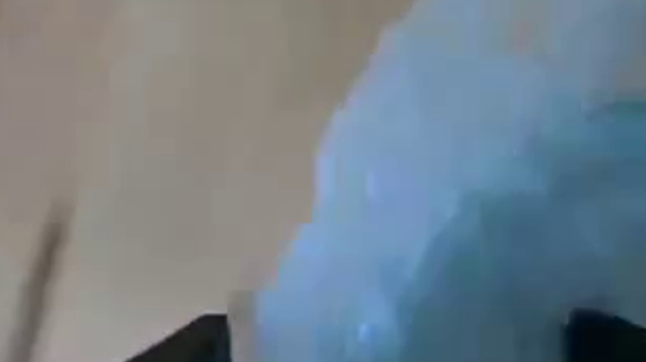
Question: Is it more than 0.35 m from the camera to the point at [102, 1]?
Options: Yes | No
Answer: No

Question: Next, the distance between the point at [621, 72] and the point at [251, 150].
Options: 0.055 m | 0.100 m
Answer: 0.100 m

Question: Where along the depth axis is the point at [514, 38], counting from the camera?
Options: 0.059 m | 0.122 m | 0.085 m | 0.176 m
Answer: 0.176 m

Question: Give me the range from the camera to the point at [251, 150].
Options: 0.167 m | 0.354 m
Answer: 0.167 m

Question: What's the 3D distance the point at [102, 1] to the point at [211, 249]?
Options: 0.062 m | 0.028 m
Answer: 0.062 m

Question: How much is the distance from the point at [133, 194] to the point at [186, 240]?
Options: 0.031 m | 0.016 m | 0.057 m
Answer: 0.016 m

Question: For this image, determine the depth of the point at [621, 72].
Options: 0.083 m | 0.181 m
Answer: 0.181 m

